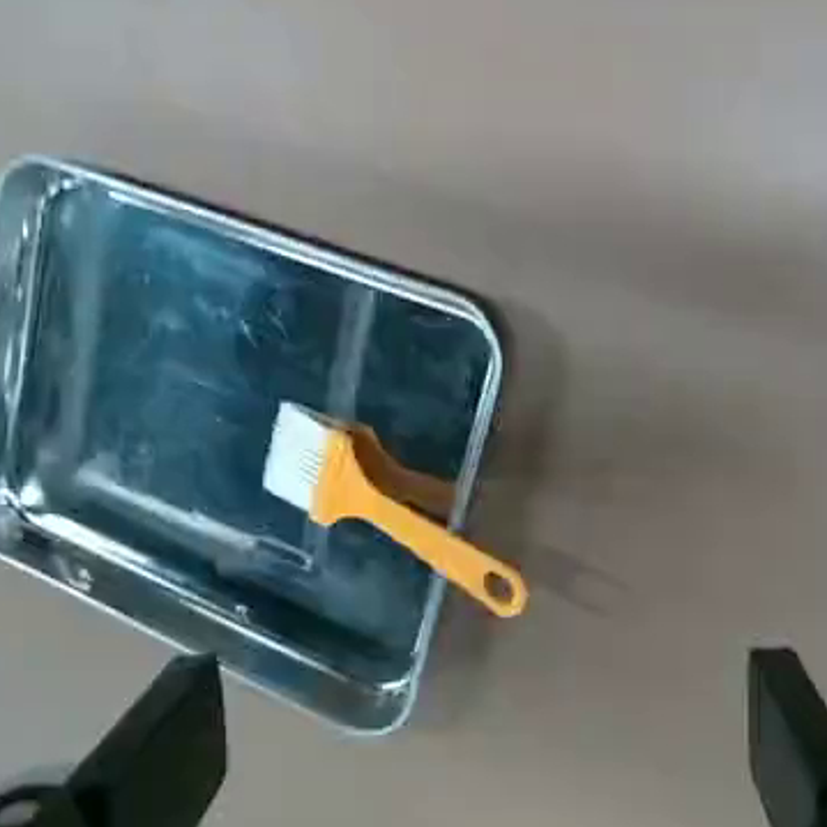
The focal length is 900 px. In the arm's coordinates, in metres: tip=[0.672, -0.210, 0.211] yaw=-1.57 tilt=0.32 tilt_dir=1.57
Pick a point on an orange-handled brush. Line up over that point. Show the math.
Orange-handled brush: at (312, 471)
Spot straight below the gripper: (692, 420)
Error right in the picture: about -0.171 m
Error up in the picture: about -0.033 m
Picture right, in the arm's axes = (cos(yaw), sin(yaw)) = (cos(-1.57), sin(-1.57)) = (0.001, -1.000)
Picture up, in the arm's axes = (-sin(yaw), cos(yaw)) = (1.000, 0.001)
Move = error right * picture right + error up * picture up = -0.171 * (0.001, -1.000) + (-0.033) * (1.000, 0.001) = (-0.033, 0.171) m
Target = tip + move = (0.672, -0.210) + (-0.033, 0.171) = (0.639, -0.039) m
Length of the move = sqrt((-0.033)^2 + 0.171^2) = 0.174 m
Lined up before the move (within 0.02 m)? 0.174 >= 0.02, so no
